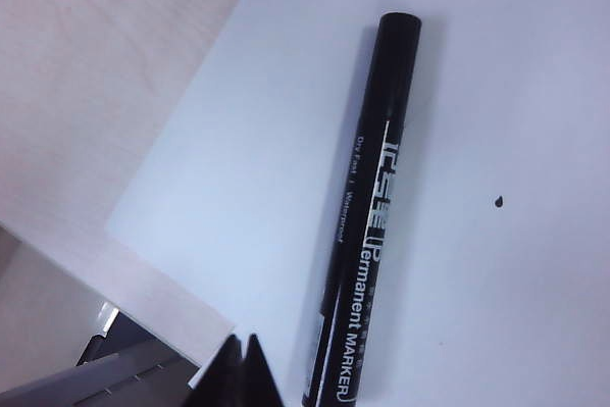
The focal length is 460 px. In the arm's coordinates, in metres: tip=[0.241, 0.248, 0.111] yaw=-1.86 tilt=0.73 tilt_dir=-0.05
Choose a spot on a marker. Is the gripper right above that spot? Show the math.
Marker: pixel (335, 376)
Where the gripper would land: (311, 293)
Offset right in the picture ≈ 0.011 m
Offset up in the picture ≈ -0.024 m
Picture right, in the arm's axes = (cos(yaw), sin(yaw)) = (cos(-1.86), sin(-1.86)) = (-0.285, -0.958)
Picture up, in the arm's axes = (-sin(yaw), cos(yaw)) = (0.958, -0.285)
Move = offset right * picture right + offset up * picture up = 0.011 * (-0.285, -0.958) + (-0.024) * (0.958, -0.285) = (-0.026, -0.004) m
New position = tip + move = (0.241, 0.248) + (-0.026, -0.004) = (0.215, 0.244) m
Length of the move = sqrt((-0.026)^2 + (-0.004)^2) = 0.026 m
Lined up (within 0.02 m)? 0.026 >= 0.02, so no
